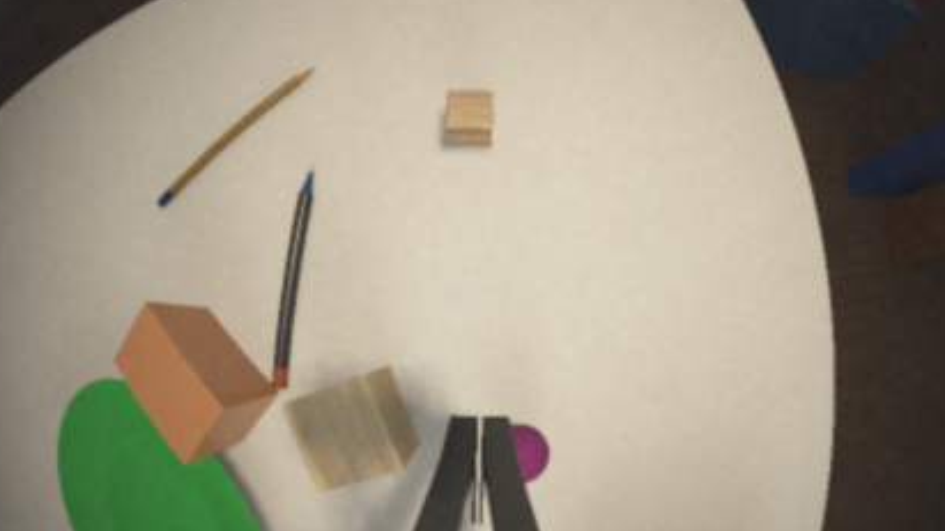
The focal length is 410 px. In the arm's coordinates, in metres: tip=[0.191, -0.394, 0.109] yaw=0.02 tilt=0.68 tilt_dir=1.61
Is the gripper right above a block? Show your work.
Block: at (191, 380)
Where the gripper would land, going straight down: (483, 395)
Error right in the picture ≈ -0.124 m
Error up in the picture ≈ 0.003 m
Picture right, in the arm's axes = (cos(yaw), sin(yaw)) = (cos(0.02), sin(0.02)) = (1.000, 0.020)
Picture up, in the arm's axes = (-sin(yaw), cos(yaw)) = (-0.020, 1.000)
Move = error right × picture right + error up × picture up = -0.124 × (1.000, 0.020) + 0.003 × (-0.020, 1.000) = (-0.124, 0.001) m
Target = tip + move = (0.191, -0.394) + (-0.124, 0.001) = (0.067, -0.393) m
Distance to move = √((-0.124)² + 0.001²) = 0.124 m
Lined up (within 0.02 m)? 0.124 ≥ 0.02, so no
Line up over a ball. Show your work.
Ball: at (529, 451)
Where the gripper would land, going straight down: (483, 395)
Error right in the picture ≈ 0.020 m
Error up in the picture ≈ -0.020 m
Picture right, in the arm's axes = (cos(yaw), sin(yaw)) = (cos(0.02), sin(0.02)) = (1.000, 0.020)
Picture up, in the arm's axes = (-sin(yaw), cos(yaw)) = (-0.020, 1.000)
Move = error right × picture right + error up × picture up = 0.020 × (1.000, 0.020) + (-0.020) × (-0.020, 1.000) = (0.020, -0.020) m
Target = tip + move = (0.191, -0.394) + (0.020, -0.020) = (0.211, -0.414) m
Distance to move = √(0.020² + (-0.020)²) = 0.028 m
Lined up before the move (within 0.02 m)? 0.028 ≥ 0.02, so no
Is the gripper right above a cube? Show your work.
Cube: at (352, 431)
Where the gripper would land, going straight down: (483, 395)
Error right in the picture ≈ -0.050 m
Error up in the picture ≈ -0.011 m
Picture right, in the arm's axes = (cos(yaw), sin(yaw)) = (cos(0.02), sin(0.02)) = (1.000, 0.020)
Picture up, in the arm's axes = (-sin(yaw), cos(yaw)) = (-0.020, 1.000)
Move = error right × picture right + error up × picture up = -0.050 × (1.000, 0.020) + (-0.011) × (-0.020, 1.000) = (-0.050, -0.012) m
Target = tip + move = (0.191, -0.394) + (-0.050, -0.012) = (0.141, -0.406) m
Distance to move = √((-0.050)² + (-0.012)²) = 0.051 m
Lined up (within 0.02 m)? 0.051 ≥ 0.02, so no
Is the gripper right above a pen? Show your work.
Pen: at (290, 286)
Where the gripper would land, going straight down: (483, 395)
Error right in the picture ≈ -0.096 m
Error up in the picture ≈ 0.049 m
Picture right, in the arm's axes = (cos(yaw), sin(yaw)) = (cos(0.02), sin(0.02)) = (1.000, 0.020)
Picture up, in the arm's axes = (-sin(yaw), cos(yaw)) = (-0.020, 1.000)
Move = error right × picture right + error up × picture up = -0.096 × (1.000, 0.020) + 0.049 × (-0.020, 1.000) = (-0.097, 0.047) m
Target = tip + move = (0.191, -0.394) + (-0.097, 0.047) = (0.094, -0.347) m
Distance to move = √((-0.097)² + 0.047²) = 0.108 m
Lined up (within 0.02 m)? 0.108 ≥ 0.02, so no
